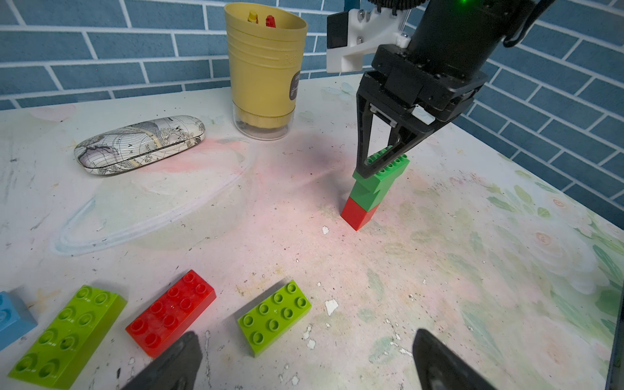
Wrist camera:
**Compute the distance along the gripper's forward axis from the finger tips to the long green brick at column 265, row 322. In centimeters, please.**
7.1cm forward.

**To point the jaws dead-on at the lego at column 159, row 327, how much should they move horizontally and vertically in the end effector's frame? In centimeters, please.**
Shift 12.4cm left and 7.9cm down.

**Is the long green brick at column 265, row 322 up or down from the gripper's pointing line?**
Shift down.

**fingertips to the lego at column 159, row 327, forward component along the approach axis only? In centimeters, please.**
Around 6.0cm to go.

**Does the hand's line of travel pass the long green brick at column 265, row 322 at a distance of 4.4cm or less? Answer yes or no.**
No.

